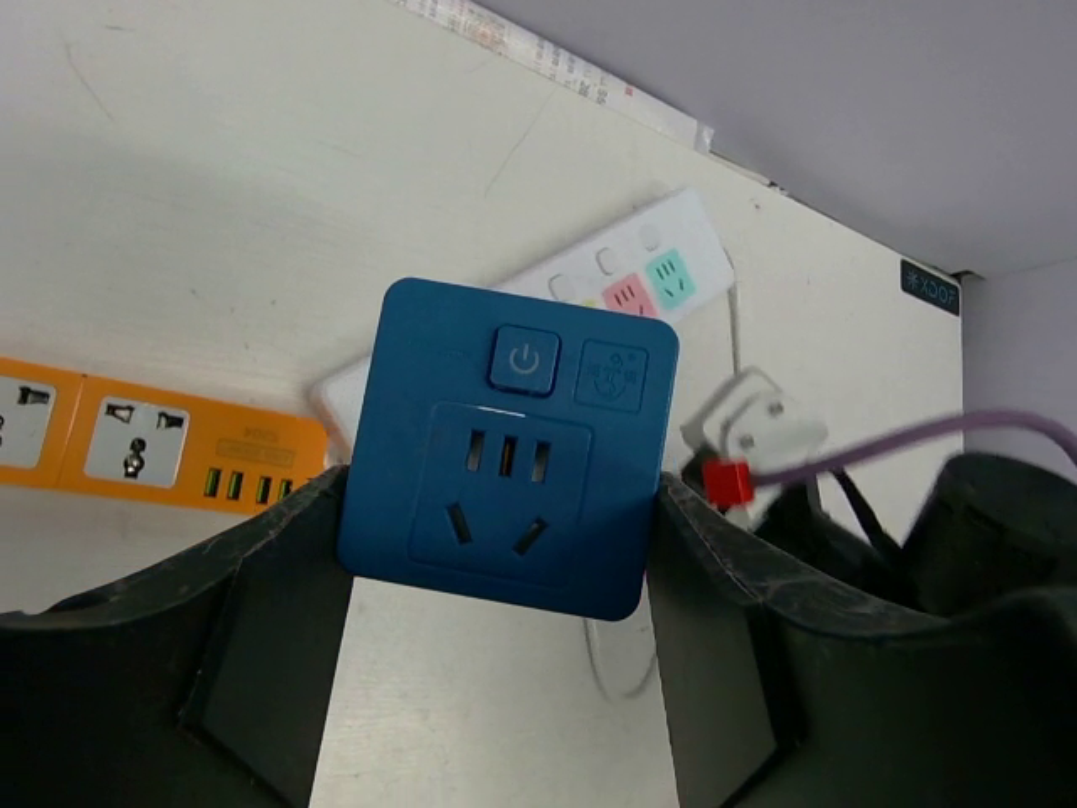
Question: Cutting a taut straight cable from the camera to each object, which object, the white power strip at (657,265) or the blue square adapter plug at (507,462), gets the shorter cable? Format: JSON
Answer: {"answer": "the blue square adapter plug"}

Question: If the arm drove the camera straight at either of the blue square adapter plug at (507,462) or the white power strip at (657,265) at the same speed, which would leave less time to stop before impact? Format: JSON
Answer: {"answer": "the blue square adapter plug"}

